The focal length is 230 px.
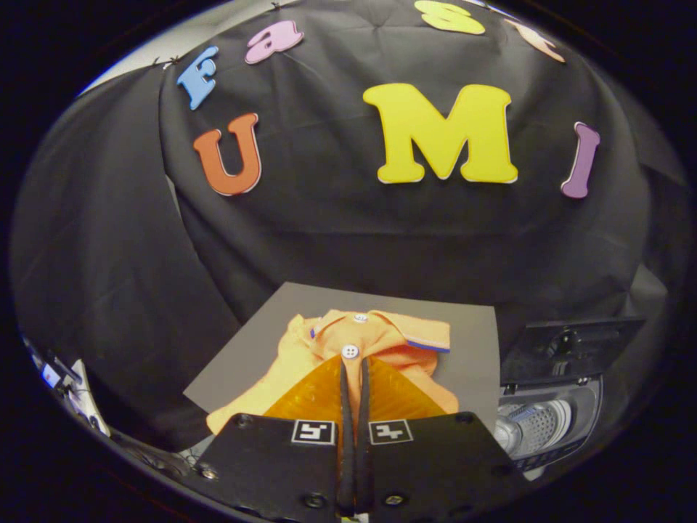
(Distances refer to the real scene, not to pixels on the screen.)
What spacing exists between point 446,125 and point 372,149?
20.3 centimetres

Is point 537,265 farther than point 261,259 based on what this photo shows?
No

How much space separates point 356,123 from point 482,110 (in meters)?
0.320

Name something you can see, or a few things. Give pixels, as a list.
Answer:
- washing machine (544, 421)
- orange polo shirt (363, 344)
- grey tabletop (475, 349)

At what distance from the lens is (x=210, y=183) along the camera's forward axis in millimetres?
691

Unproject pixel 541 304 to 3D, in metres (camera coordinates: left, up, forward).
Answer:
(-0.708, -0.181, 0.626)

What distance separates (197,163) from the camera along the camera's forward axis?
0.646 m

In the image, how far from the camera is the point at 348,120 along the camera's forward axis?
1.591 ft

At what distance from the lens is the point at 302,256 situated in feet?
2.595

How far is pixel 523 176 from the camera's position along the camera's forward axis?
0.441 m

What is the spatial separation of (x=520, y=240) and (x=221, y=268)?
3.665ft

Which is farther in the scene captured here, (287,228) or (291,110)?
(287,228)

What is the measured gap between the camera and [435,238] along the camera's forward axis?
2.053ft

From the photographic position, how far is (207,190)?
0.707 m

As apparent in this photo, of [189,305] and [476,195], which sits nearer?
[476,195]

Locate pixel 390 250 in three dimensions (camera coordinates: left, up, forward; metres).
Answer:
(-0.125, 0.038, 0.684)

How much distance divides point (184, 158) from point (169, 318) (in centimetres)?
69.6

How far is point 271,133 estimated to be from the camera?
549 millimetres
